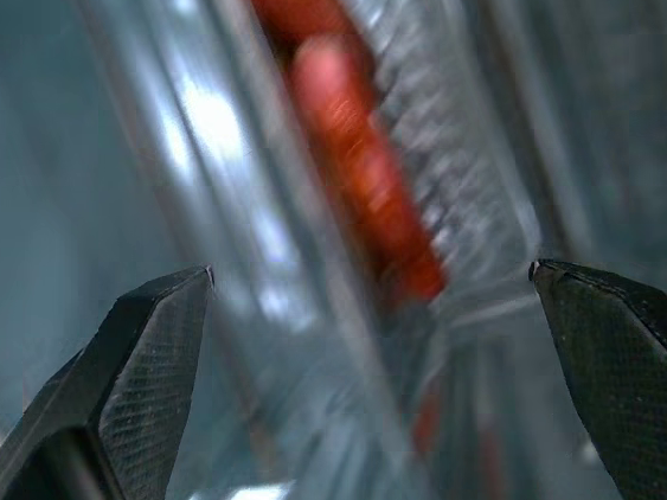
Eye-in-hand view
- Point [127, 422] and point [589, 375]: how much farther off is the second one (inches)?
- About 0.8 inches.
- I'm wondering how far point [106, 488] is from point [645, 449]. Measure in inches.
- About 3.0 inches.
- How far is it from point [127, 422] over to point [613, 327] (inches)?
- About 3.0 inches.
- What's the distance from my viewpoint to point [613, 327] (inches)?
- About 3.0 inches.
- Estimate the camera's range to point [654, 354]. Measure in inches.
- About 2.6 inches.
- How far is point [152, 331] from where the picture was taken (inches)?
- About 2.8 inches.
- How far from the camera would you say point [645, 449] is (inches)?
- About 2.7 inches.
